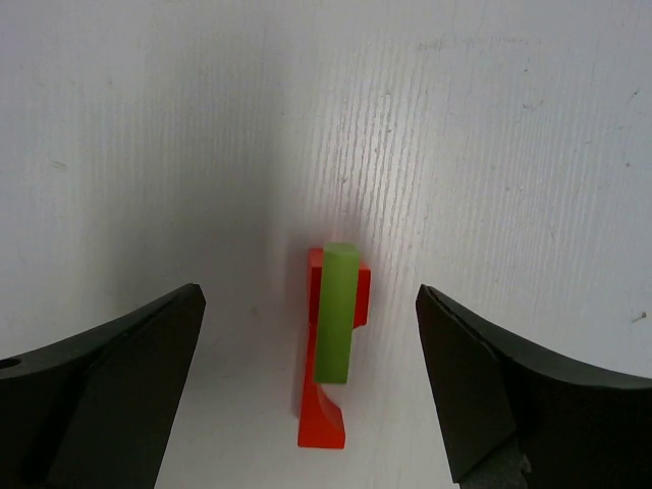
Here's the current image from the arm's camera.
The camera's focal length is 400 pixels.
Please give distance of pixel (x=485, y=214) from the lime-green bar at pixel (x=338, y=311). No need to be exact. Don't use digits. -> Twelve centimetres.
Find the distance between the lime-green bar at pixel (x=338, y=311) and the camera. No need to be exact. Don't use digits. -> Fourteen centimetres.
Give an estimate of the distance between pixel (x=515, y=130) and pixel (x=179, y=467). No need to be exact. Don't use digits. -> Twenty-six centimetres.
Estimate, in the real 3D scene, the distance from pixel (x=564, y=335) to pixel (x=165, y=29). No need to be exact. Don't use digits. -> Twenty-seven centimetres.
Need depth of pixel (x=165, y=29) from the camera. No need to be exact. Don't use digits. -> Nineteen centimetres.
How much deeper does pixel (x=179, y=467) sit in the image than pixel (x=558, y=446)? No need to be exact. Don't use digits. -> Sixteen centimetres.
